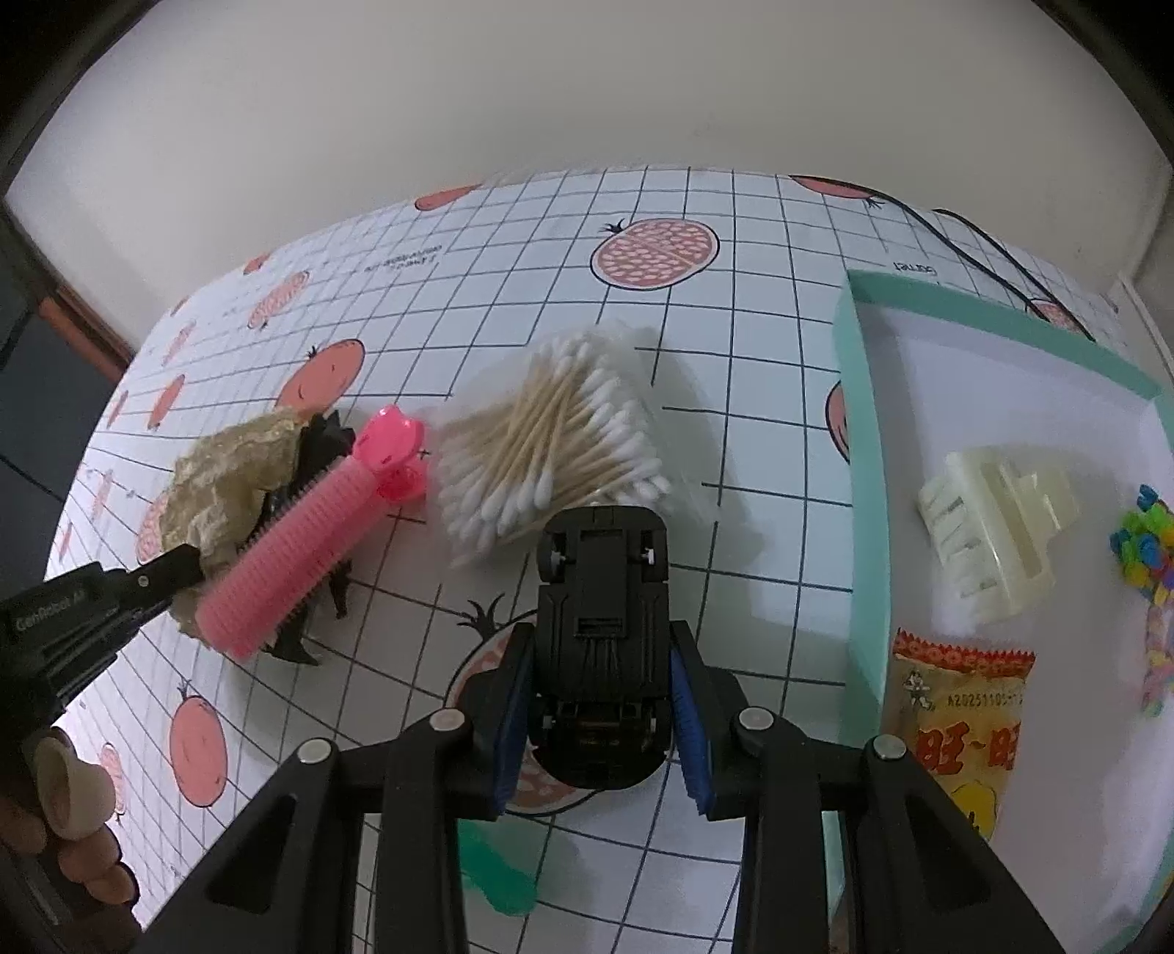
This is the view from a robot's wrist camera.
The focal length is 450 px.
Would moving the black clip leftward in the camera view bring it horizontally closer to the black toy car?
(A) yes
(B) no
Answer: (B)
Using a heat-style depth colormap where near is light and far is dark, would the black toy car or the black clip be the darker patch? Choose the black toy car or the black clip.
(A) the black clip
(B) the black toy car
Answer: (A)
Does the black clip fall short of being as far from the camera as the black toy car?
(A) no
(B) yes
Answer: (A)
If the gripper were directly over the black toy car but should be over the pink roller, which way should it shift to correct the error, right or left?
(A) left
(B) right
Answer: (A)
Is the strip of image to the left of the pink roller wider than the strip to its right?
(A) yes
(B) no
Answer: (B)
